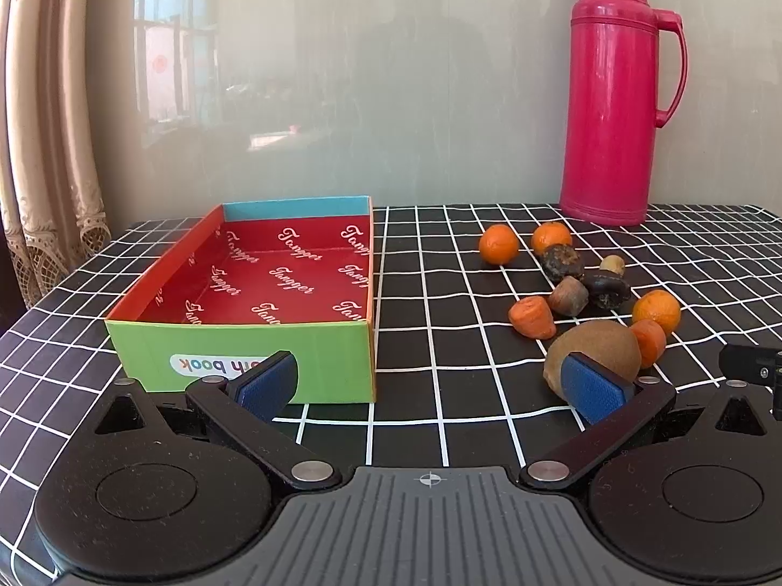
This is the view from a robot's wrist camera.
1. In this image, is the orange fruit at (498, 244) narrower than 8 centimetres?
yes
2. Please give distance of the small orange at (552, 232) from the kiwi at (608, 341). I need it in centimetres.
19.8
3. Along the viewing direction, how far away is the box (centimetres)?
35.0
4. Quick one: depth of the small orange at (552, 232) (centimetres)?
39.0
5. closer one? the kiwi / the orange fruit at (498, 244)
kiwi
